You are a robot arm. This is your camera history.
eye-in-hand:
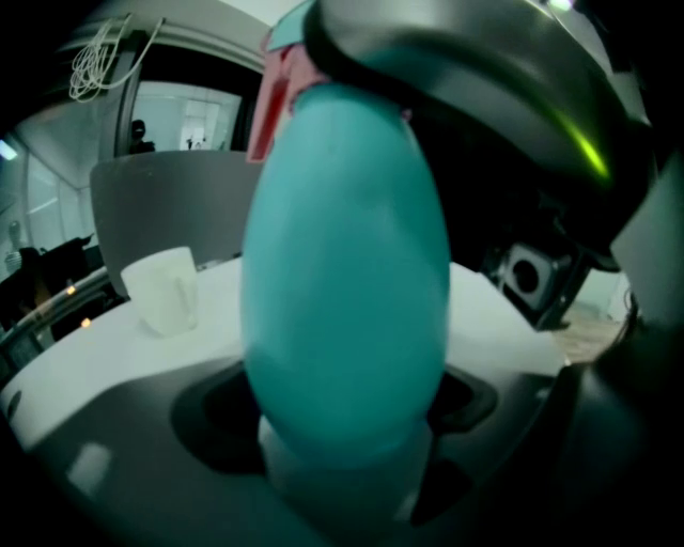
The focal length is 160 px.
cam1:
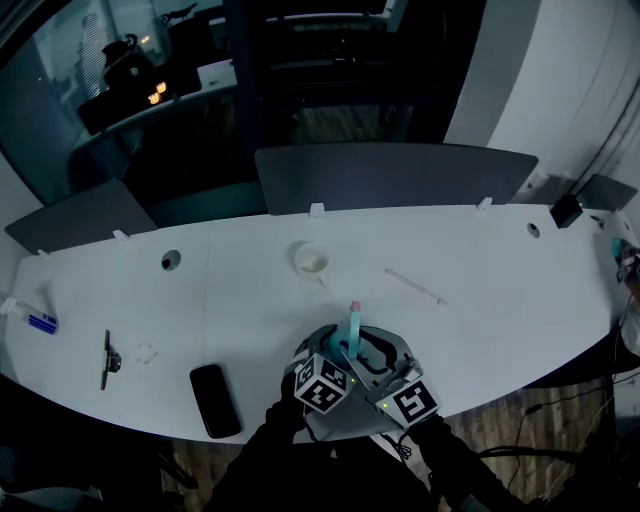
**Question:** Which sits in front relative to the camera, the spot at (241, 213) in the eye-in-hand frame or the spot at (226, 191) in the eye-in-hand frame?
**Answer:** the spot at (226, 191) in the eye-in-hand frame

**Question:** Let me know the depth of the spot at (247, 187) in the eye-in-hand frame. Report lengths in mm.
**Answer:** 313 millimetres

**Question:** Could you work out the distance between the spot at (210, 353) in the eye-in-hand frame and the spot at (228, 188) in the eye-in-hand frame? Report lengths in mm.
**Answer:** 331 millimetres

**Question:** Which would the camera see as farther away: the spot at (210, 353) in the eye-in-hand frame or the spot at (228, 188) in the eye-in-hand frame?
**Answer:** the spot at (228, 188) in the eye-in-hand frame

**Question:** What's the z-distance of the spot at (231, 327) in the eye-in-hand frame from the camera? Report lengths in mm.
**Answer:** 141 millimetres

